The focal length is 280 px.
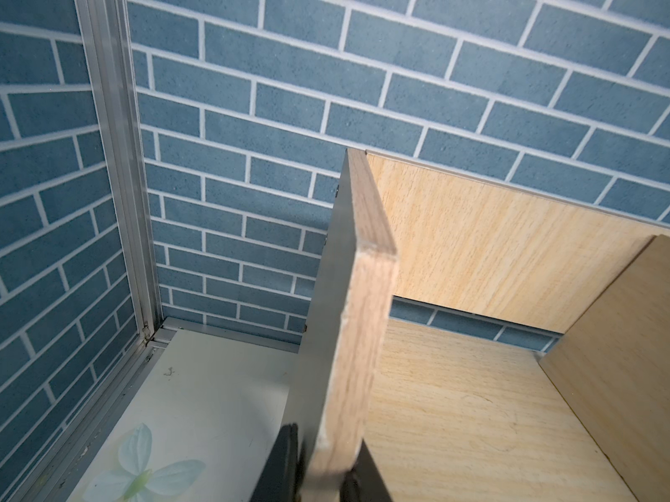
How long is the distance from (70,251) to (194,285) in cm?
18.8

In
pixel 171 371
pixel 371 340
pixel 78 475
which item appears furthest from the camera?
pixel 171 371

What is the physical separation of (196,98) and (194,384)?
376mm

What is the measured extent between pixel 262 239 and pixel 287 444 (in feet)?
1.268

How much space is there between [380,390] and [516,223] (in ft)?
0.433

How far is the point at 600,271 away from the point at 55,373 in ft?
1.866

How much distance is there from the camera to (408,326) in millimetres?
241

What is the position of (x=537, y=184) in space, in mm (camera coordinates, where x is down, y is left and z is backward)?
(-81, -265, -389)

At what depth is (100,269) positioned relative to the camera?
1.254 feet

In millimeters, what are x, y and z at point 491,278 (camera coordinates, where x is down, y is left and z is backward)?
(19, -111, -205)

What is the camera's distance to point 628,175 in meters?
0.378

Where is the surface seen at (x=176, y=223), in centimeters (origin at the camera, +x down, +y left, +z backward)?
(-4.0, 25.1, -43.5)

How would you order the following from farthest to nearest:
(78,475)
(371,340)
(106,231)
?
(106,231) → (78,475) → (371,340)

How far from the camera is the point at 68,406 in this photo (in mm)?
360

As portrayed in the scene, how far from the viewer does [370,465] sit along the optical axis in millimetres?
67

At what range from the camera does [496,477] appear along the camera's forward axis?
15.2 centimetres

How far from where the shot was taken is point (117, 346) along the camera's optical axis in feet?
1.471

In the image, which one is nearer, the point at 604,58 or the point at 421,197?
the point at 421,197

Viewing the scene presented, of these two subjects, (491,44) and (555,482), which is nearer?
(555,482)

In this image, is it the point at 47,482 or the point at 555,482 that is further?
the point at 47,482

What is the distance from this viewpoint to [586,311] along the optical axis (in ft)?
0.710

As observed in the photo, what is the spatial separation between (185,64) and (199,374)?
0.402 m

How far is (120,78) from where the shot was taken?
0.330m
